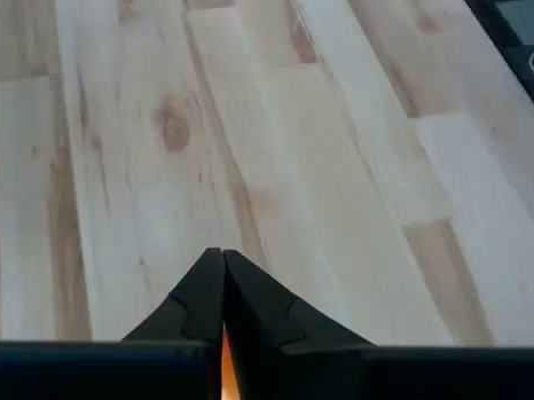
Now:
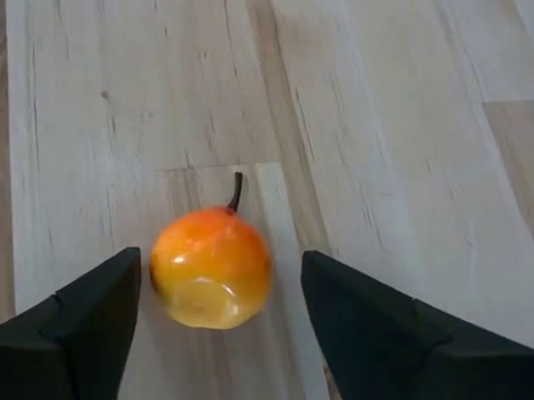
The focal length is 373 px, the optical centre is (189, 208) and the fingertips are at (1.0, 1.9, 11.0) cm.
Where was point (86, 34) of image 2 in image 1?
[127, 225]
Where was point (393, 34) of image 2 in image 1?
[332, 188]
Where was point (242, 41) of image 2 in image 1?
[226, 211]
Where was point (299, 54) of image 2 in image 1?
[266, 214]
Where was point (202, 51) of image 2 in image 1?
[200, 225]
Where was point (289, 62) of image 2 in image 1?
[258, 221]
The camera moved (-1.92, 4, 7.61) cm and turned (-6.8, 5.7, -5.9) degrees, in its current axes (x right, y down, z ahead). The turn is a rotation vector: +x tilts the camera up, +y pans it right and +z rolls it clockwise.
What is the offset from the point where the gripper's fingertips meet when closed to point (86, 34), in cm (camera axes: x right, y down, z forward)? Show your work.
In image 1: (127, 225)
Lens distortion: small
Corrected for the turn = (127, 225) rotated by (6.8, -5.7, 5.9) degrees = (89, 172)
Shift in y = 172 − 34 = 138 px
Pixels from centre = 172 − 208 = -36 px
Depth = (focal length × move down − pixels from centre × move ahead) ÷ shift = (373 × 4 − (-36) × 7.61) ÷ 138 = (1492 − (-273.96)) ÷ 138 = 1765.96 ÷ 138 = 12.8 cm
Right of the camera = (x − centre x) × depth ÷ focal length = (86 − 189) × 12.8 ÷ 373 = -3.5 cm
Down from the camera = (y − centre y) × depth ÷ focal length = (34 − 208) × 12.8 ÷ 373 = -6.0 cm
From the fingertips = (right, down, depth) − fingertips = (-3.5, -6.0, 12.8) − (1.0, 1.9, 11.0) = (-4.5, -7.9, 1.8) cm
Would closing now pinch that exact spot? no
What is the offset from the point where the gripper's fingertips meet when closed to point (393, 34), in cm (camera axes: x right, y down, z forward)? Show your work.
In image 1: (332, 188)
Lens distortion: small
Corrected for the turn = (332, 188) rotated by (6.8, -5.7, 5.9) degrees = (296, 157)
Shift in y = 157 − 34 = 123 px
Pixels from centre = 157 − 208 = -51 px
Depth = (focal length × move down − pixels from centre × move ahead) ÷ shift = (373 × 4 − (-51) × 7.61) ÷ 123 = (1492 − (-388.11)) ÷ 123 = 1880.11 ÷ 123 = 15.3 cm
Right of the camera = (x − centre x) × depth ÷ focal length = (393 − 189) × 15.3 ÷ 373 = 8.4 cm
Down from the camera = (y − centre y) × depth ÷ focal length = (34 − 208) × 15.3 ÷ 373 = -7.1 cm
From the fingertips = (right, down, depth) − fingertips = (8.4, -7.1, 15.3) − (1.0, 1.9, 11.0) = (7.4, -9.0, 4.3) cm
Would closing now pinch that exact spot? no
